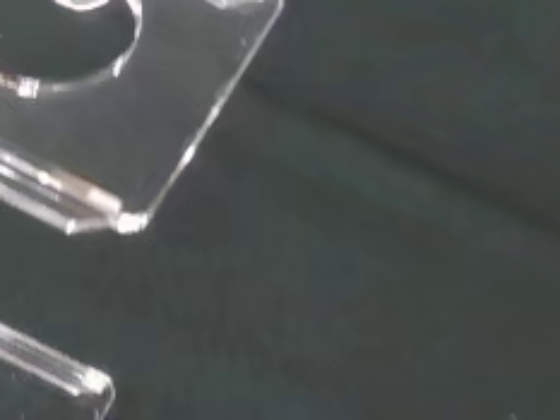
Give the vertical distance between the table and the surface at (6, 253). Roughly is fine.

It's 0 cm up.

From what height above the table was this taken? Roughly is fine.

It's 39 cm up.

